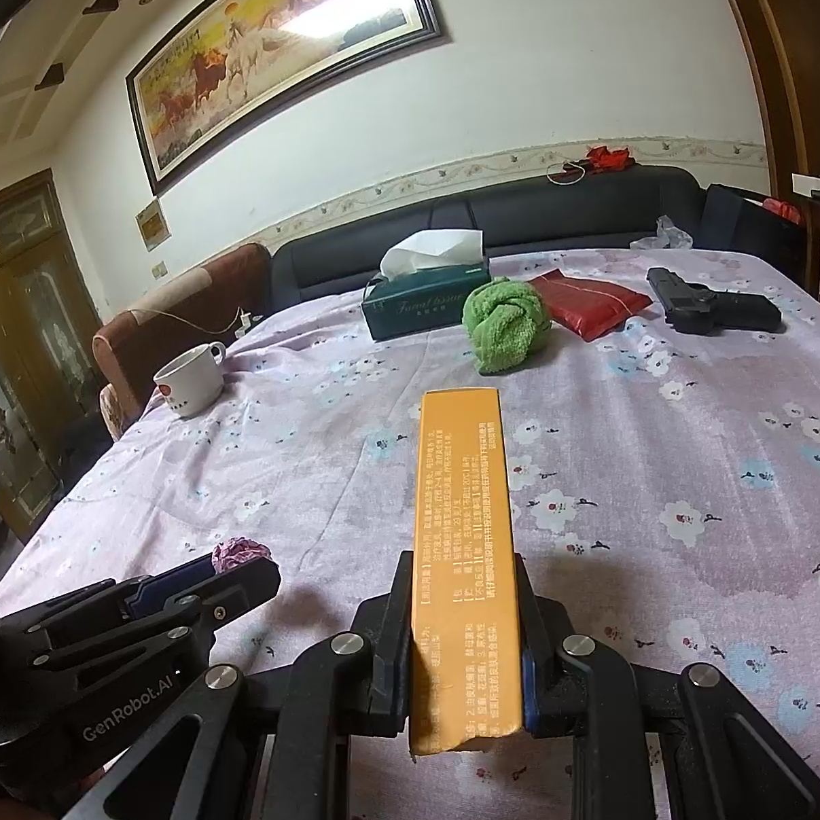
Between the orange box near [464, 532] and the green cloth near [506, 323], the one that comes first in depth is the orange box.
